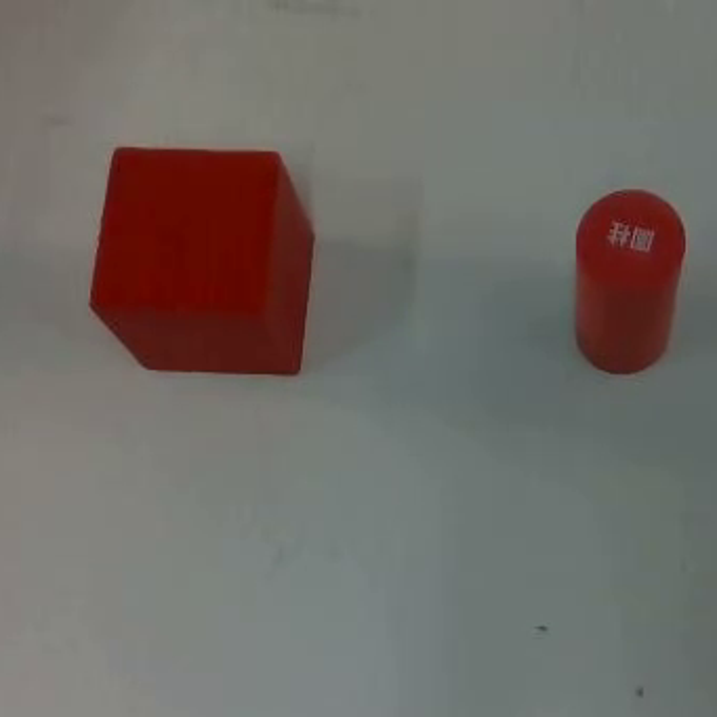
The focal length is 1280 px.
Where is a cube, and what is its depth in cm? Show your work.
Position in the image: (200, 284)
Endpoints: (198, 371), (205, 153)
Span in the image = sqrt((205 - 198)^2 + (371 - 153)^2) = 218 px
Physical span ≈ 6.4 cm
Depth = focal length * physical span / span in the image = 1280 * 6.4 / 218 = 37.6 cm
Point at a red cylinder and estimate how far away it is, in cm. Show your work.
Position in the image: (631, 236)
Endpoints: (577, 282), (678, 282)
Span in the image = 678 - 577 = 101 px
Physical span ≈ 2.7 cm
Depth = focal length * physical span / span in the image = 1280 * 2.7 / 101 = 34.2 cm
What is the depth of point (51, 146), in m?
0.425
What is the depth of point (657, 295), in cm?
34.2
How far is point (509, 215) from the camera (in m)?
0.411
